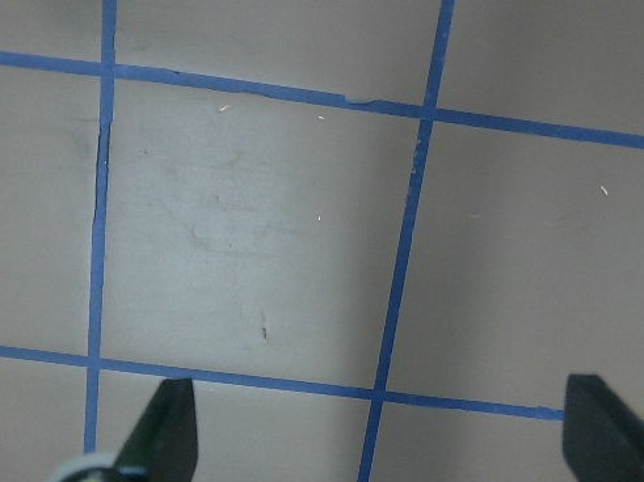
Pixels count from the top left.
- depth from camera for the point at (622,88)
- 455 mm
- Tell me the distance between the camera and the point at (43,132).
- 466 mm
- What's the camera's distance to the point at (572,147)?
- 467 mm
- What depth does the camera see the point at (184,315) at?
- 504 mm
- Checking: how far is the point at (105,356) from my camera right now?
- 513 mm
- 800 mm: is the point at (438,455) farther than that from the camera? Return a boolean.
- false
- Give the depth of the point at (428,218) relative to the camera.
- 481 mm
